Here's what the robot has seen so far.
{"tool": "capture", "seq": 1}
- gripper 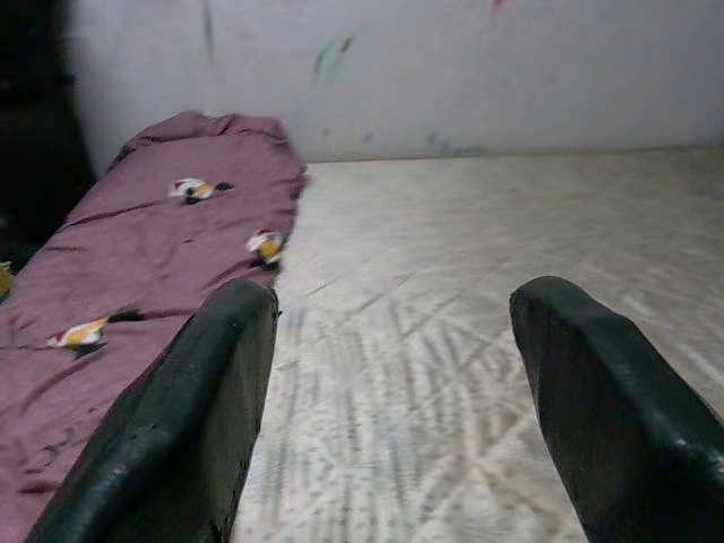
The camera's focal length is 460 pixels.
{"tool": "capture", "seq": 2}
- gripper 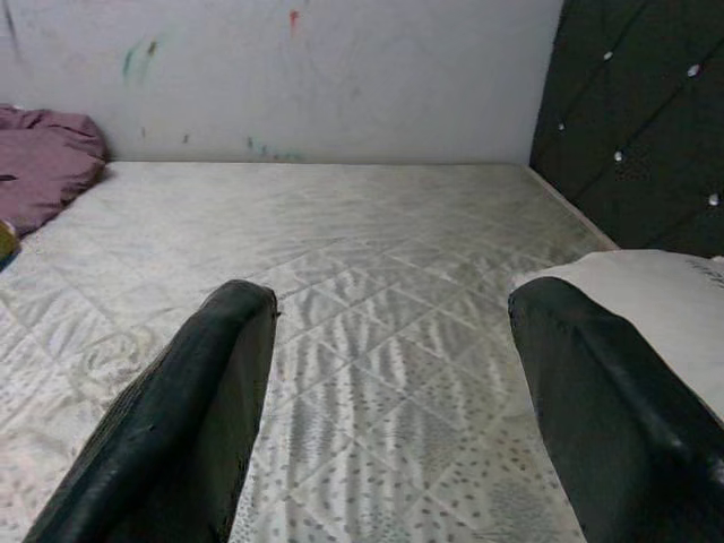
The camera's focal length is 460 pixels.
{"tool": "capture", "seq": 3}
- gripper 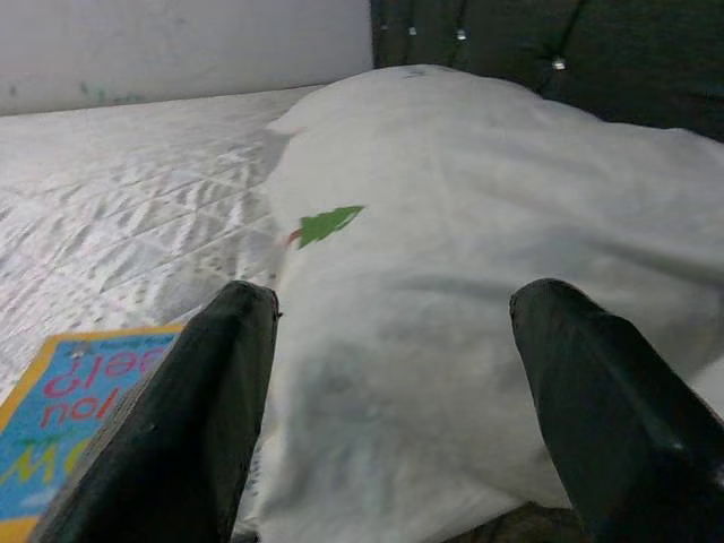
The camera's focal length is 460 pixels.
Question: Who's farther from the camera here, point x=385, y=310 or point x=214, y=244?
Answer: point x=214, y=244

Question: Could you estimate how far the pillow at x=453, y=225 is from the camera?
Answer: 25.9 cm

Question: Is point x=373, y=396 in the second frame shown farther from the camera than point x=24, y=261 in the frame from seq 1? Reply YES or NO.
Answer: NO

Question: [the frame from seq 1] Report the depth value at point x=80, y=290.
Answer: 73.7 cm

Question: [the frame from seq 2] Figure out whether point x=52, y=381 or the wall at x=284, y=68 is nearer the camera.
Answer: point x=52, y=381

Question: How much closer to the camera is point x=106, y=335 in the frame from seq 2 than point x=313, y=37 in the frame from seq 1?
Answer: 45.8 cm

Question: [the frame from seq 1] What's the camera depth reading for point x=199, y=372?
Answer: 6.4 cm

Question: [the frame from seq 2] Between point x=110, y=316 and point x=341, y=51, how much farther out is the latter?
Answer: 49.0 cm

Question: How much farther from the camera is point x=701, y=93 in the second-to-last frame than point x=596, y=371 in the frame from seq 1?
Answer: 66.2 cm

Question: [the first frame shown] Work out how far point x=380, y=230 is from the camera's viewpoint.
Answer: 91.0 cm

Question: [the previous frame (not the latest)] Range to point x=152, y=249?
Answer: 87.6 cm

